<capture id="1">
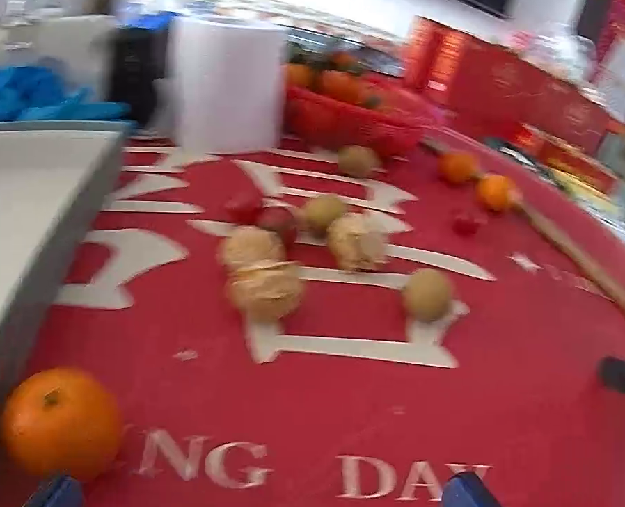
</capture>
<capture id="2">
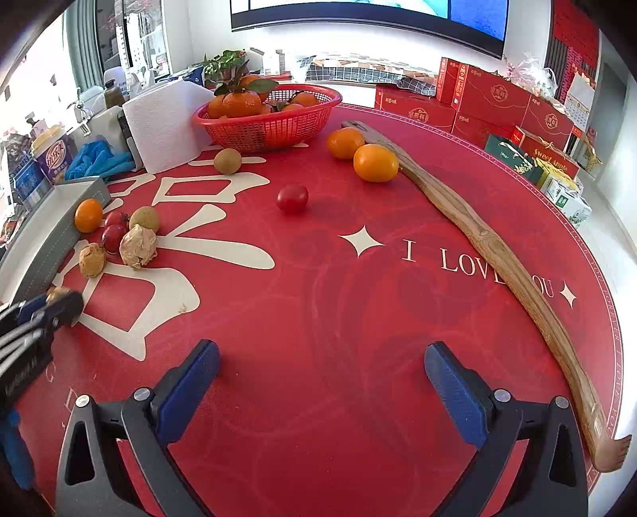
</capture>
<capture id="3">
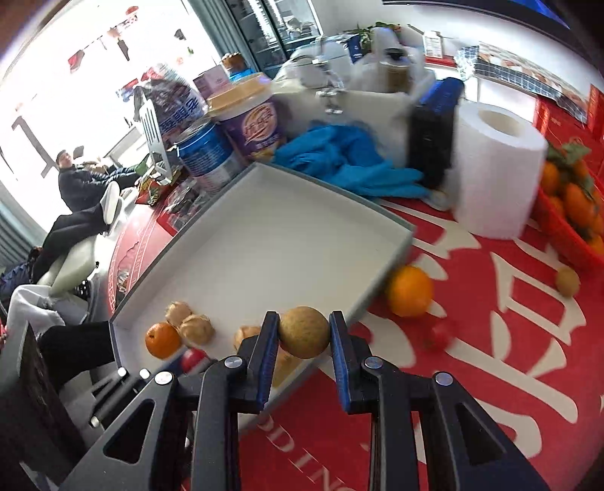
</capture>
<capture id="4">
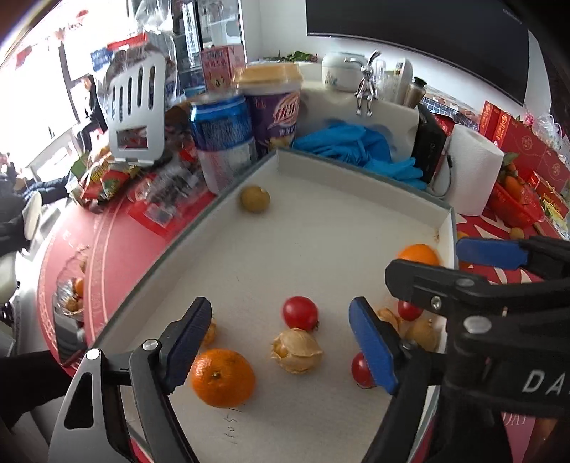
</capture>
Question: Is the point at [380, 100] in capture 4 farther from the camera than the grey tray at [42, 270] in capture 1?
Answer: Yes

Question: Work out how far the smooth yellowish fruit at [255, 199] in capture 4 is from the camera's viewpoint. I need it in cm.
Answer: 20.4

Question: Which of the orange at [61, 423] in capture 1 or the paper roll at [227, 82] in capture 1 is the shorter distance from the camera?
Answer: orange

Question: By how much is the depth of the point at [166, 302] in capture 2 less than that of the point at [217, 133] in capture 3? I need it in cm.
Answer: 9.7

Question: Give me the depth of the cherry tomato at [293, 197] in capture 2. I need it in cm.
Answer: 16.1

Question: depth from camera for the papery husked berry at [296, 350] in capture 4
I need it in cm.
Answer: 11.0

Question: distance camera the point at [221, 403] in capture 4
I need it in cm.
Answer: 9.3

